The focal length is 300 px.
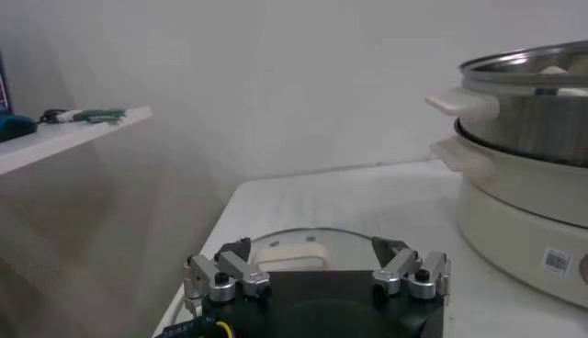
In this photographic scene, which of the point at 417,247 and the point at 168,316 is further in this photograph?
the point at 417,247

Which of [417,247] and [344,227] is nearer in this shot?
[417,247]

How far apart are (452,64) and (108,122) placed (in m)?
0.620

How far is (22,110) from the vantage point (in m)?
0.675

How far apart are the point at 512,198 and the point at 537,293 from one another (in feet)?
0.341

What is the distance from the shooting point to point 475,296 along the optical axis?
1.039 ft

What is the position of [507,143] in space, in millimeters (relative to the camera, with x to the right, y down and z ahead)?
(201, -27, 285)

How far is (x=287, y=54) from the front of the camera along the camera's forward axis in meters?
0.603

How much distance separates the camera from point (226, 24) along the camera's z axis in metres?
0.587

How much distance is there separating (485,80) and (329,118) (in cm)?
37.2

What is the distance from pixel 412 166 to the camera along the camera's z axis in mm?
646

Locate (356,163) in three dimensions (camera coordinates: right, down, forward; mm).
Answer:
(133, -20, 682)

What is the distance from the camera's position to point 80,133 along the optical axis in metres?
0.394

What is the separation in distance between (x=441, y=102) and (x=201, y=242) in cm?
65.8

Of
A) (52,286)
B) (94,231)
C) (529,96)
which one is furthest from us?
(52,286)

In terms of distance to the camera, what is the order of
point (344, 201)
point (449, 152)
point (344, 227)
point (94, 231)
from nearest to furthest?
1. point (449, 152)
2. point (344, 227)
3. point (344, 201)
4. point (94, 231)

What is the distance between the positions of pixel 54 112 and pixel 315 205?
19.85 inches

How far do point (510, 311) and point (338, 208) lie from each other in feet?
0.937

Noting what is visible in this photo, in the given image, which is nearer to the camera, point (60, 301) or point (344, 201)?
point (344, 201)

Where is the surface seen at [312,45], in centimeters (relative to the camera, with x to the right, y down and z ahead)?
(3.1, -24.9, 59.3)

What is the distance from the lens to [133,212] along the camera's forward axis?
29.68 inches

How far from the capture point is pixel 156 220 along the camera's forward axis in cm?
76.0

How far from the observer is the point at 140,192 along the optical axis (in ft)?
2.404
